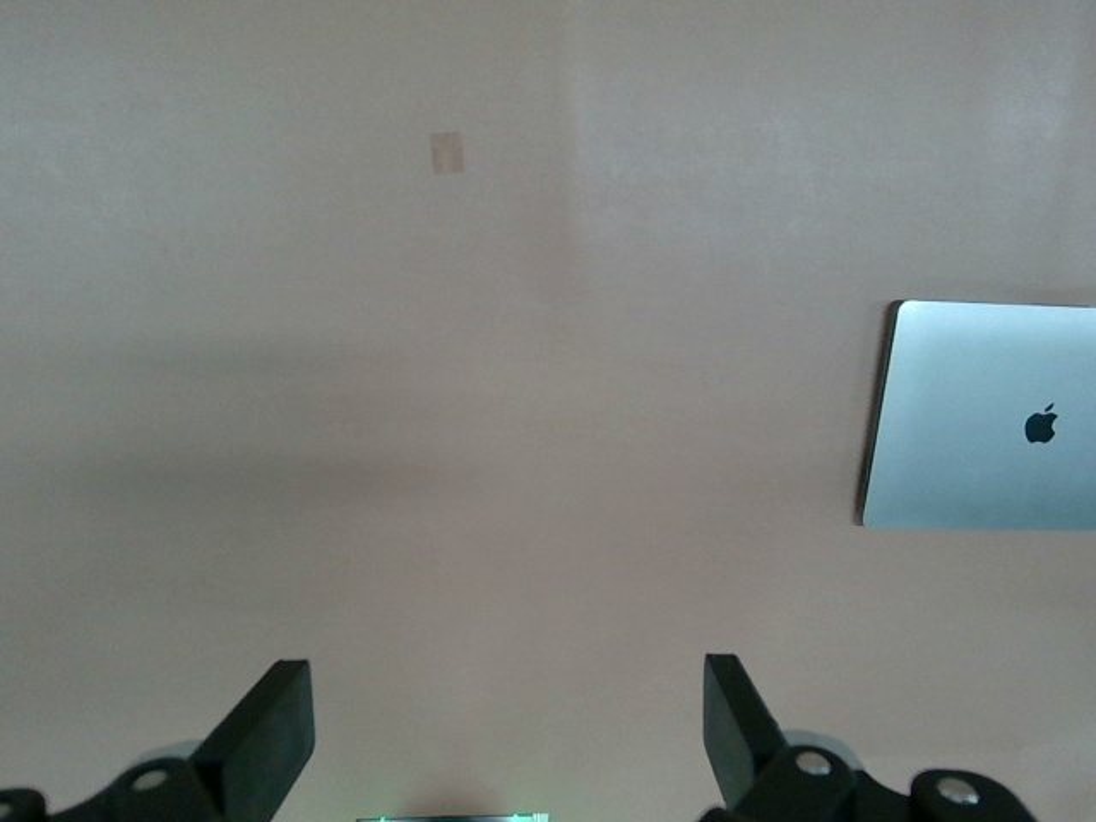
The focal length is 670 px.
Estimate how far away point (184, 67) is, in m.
0.487
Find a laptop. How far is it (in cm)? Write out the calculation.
Location: (983, 428)
Edges: (977, 303), (977, 528)
Size in the image = 528 - 303 = 225 px
True size ≈ 21.2 cm
Distance from the camera = focal length × true size / size in the image = 670 × 21.2 / 225 = 63.1 cm
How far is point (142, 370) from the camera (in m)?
0.541
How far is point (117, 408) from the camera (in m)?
0.548
